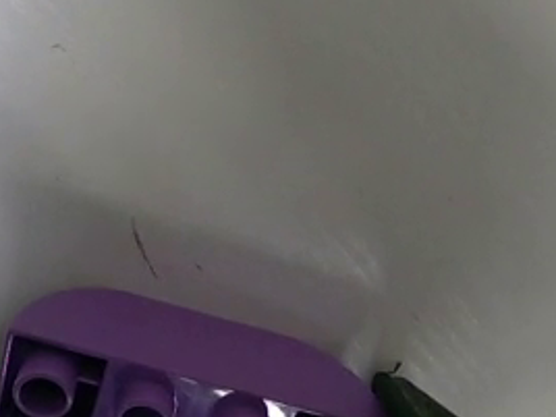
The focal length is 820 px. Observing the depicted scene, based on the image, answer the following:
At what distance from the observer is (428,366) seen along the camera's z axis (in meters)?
0.15

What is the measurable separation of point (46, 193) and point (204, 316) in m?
0.03

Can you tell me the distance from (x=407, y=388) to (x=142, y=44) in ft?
0.23

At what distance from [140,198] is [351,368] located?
50 mm

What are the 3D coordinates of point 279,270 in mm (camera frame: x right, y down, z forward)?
(0, 11, 139)

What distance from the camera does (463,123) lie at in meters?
0.13

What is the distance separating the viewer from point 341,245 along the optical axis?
0.14 meters

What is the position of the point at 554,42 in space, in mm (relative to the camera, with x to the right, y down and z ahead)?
(40, -24, 125)

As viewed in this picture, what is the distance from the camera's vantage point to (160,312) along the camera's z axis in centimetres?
13.7

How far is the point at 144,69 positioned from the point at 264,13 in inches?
0.76

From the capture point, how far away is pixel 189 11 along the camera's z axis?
0.393ft

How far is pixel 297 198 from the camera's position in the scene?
0.437 feet

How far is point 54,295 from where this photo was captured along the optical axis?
0.433 ft

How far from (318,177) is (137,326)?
0.04 m

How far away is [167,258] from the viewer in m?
0.14

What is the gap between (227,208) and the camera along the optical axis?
0.13 metres

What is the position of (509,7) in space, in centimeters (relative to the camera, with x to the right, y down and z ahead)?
(3.3, -2.8, 12.2)

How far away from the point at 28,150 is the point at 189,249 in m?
0.03
